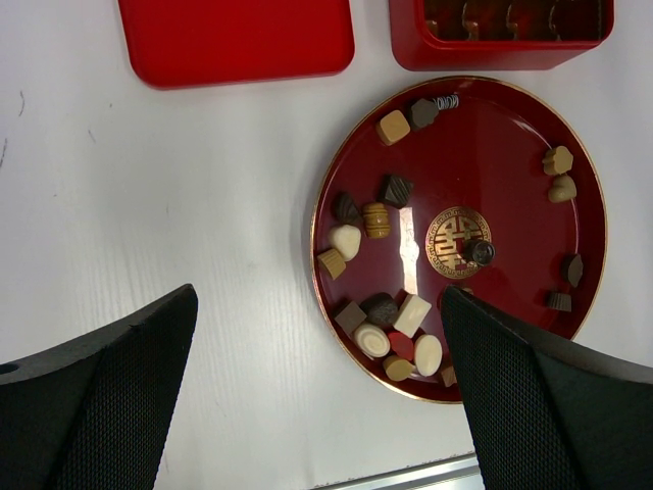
Prompt: Are the jaws nearer the round red plate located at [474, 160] or the chocolate located at [395, 189]?
Response: chocolate

Prompt: Is the gripper going to be short of the red box located at [418, 50] even after moving 100 mm in the direction it points? Reply YES or NO.
Response: YES

Prompt: Estimate how far the red box located at [418, 50] sits to the left or right of the gripper tips. Answer in mm. Use signs: + is right.
Response: +82

Prompt: What distance along the pointing axis separates the jaws from the gold emblem in mm?
Response: 181

Prompt: How far should the hand move laterally to line up with the gold emblem in mm? Use signs: + is right.
Response: +129

